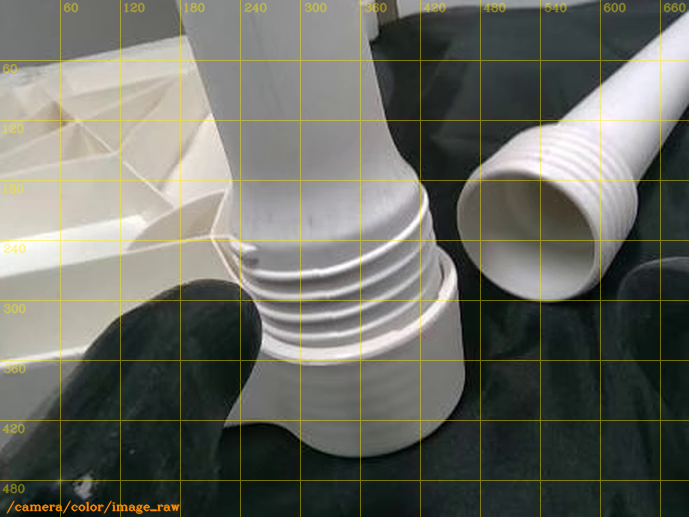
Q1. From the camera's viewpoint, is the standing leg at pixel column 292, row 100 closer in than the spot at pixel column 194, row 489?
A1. no

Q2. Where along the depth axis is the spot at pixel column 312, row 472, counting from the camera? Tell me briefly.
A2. Close to 16.0 centimeters.

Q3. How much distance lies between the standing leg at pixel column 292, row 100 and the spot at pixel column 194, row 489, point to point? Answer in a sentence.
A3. That's roughly 7.3 centimeters.

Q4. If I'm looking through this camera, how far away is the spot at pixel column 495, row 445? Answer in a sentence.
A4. The depth is 15.5 centimeters.

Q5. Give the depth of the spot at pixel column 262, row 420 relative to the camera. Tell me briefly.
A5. Approximately 17.6 centimeters.

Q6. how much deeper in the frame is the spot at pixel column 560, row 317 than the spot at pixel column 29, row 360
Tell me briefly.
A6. Roughly 3.6 centimeters.

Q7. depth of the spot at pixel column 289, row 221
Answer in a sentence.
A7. The depth is 13.4 centimeters.

